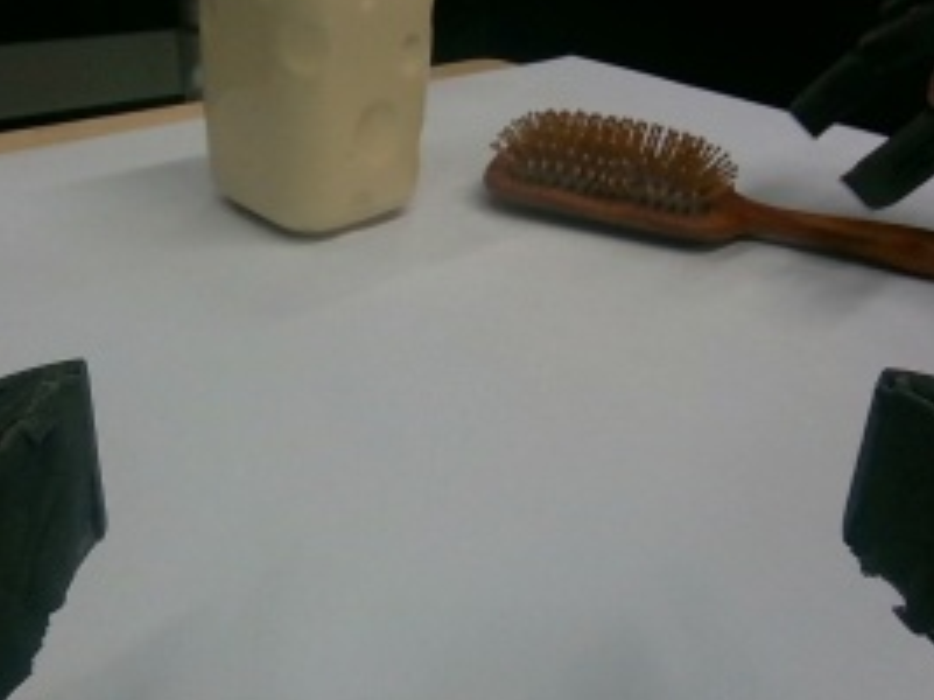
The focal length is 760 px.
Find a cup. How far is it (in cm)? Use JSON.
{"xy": [316, 12], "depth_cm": 29.3}
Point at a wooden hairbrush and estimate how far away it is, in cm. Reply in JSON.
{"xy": [610, 169], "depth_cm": 36.2}
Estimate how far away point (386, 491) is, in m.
0.218
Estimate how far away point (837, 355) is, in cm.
29.9
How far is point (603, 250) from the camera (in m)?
0.368
